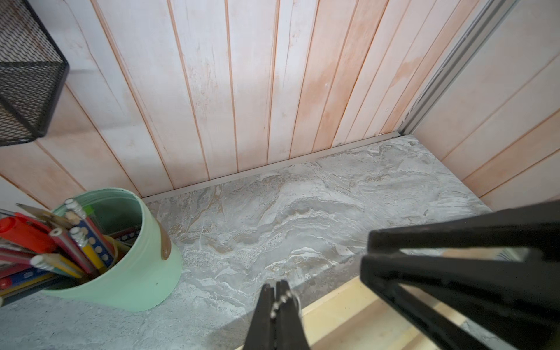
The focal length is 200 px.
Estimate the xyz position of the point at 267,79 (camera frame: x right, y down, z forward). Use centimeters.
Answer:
(-1.2, -15.4, 32.4)

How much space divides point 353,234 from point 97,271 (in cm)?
39.2

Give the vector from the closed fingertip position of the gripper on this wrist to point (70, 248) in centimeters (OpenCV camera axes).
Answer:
(-16.5, 0.2, 6.3)

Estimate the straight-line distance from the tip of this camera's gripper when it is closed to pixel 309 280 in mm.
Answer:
276

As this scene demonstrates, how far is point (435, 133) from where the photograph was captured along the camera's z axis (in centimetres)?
56.8

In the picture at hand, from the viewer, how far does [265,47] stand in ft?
0.941

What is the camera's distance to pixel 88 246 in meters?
0.170

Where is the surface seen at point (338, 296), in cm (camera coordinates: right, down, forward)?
(10.2, 17.8, 31.7)

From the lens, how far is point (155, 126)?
0.299 metres

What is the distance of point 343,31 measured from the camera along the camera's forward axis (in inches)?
12.53

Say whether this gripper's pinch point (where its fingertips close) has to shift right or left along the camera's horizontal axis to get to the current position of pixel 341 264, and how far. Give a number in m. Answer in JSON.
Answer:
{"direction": "right", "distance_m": 0.123}

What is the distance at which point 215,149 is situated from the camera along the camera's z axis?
383mm

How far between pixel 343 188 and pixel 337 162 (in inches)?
3.00

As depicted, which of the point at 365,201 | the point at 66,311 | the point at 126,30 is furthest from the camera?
the point at 365,201

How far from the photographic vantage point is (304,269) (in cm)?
34.9

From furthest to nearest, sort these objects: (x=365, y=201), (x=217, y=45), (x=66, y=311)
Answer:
1. (x=365, y=201)
2. (x=66, y=311)
3. (x=217, y=45)

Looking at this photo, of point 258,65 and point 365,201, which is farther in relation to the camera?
point 365,201

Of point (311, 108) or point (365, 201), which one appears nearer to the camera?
point (311, 108)

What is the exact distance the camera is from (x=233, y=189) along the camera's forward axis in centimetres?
42.6

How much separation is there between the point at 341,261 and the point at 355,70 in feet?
1.141

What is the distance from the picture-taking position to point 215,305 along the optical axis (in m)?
0.306

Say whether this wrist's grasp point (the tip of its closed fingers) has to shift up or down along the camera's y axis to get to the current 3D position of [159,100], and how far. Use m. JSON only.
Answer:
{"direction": "up", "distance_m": 0.154}

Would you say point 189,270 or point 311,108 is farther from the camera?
point 311,108

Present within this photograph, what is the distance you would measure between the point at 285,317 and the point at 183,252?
32.6cm

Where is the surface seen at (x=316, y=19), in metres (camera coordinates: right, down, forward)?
(0.062, -0.221, 0.290)

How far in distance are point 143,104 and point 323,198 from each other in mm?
361

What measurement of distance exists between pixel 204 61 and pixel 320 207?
1.066ft
